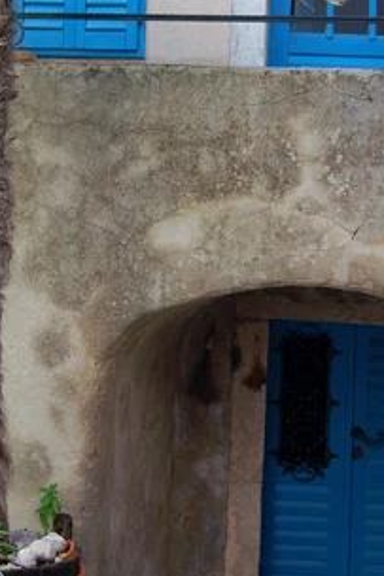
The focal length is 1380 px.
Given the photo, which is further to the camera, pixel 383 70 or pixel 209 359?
pixel 209 359

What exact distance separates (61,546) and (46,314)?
1298mm

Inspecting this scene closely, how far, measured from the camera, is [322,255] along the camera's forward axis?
6.81m

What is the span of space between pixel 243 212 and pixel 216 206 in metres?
0.13

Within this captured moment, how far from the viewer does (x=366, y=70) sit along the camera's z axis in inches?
266

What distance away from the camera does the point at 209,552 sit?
30.2 ft

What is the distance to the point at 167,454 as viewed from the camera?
8.94m

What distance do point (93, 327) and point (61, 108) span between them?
3.66 ft

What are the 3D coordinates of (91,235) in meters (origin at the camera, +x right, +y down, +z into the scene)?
(-0.50, -0.27, 6.92)

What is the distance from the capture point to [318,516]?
30.9 ft

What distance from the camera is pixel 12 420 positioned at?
706 centimetres

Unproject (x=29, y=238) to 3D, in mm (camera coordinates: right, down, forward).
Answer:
(-822, -249, 6979)

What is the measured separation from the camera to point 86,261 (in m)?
6.93

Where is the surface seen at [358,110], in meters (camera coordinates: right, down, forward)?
(0.82, -0.87, 6.75)

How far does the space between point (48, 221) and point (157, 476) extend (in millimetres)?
2345

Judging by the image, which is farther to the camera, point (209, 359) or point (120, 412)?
point (209, 359)

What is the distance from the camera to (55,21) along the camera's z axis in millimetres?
7812

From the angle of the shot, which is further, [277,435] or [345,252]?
[277,435]

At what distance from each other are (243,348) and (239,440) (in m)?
0.61

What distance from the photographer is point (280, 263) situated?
6.83 meters

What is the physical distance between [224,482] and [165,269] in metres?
2.76
